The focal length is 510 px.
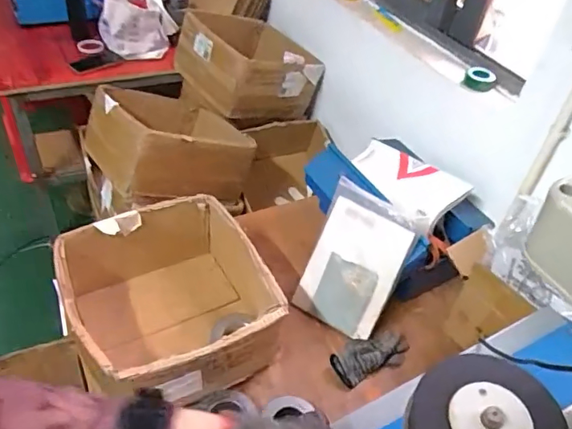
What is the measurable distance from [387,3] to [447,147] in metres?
0.43

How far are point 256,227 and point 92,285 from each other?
42.1cm

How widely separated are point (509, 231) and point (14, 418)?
2.695 ft

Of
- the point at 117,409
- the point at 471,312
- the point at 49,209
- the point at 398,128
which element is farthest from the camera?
the point at 49,209

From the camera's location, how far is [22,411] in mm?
332

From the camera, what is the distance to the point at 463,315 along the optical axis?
0.95 meters

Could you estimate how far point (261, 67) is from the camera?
52.42 inches

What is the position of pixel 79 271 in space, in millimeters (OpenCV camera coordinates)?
(-390, 108, 956)

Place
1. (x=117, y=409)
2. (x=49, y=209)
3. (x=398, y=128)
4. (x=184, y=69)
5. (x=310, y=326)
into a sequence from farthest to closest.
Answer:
1. (x=49, y=209)
2. (x=398, y=128)
3. (x=184, y=69)
4. (x=310, y=326)
5. (x=117, y=409)

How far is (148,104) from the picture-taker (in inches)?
54.10

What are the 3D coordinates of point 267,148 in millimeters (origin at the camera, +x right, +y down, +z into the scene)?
(-58, -204, 1565)

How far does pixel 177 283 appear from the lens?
3.547 ft

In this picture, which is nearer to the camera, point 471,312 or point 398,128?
point 471,312

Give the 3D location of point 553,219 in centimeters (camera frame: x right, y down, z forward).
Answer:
(8.9, 0.2, 16.9)

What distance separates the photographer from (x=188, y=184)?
114.0 cm

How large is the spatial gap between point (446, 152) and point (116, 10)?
108.9 cm

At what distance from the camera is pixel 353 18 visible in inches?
58.46

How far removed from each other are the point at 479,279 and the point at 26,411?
2.531 ft

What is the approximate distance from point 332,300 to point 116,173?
1.781ft

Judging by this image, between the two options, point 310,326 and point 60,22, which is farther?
point 60,22

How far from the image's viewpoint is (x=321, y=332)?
1023mm

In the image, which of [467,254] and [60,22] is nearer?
[467,254]

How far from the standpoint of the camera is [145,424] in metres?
0.34
